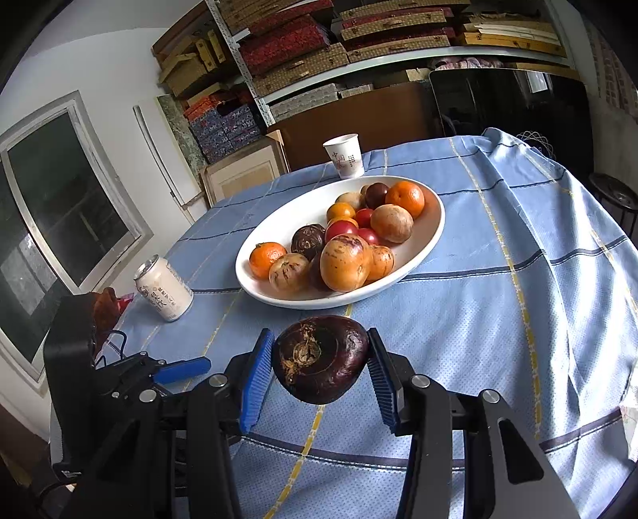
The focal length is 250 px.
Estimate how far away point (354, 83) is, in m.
1.05
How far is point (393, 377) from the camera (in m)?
0.08
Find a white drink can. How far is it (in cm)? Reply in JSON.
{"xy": [163, 289], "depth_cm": 29.3}
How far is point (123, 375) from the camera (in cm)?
14.8
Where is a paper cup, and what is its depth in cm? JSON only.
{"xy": [344, 156], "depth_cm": 44.1}
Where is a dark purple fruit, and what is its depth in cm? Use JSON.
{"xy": [321, 365], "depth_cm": 10.1}
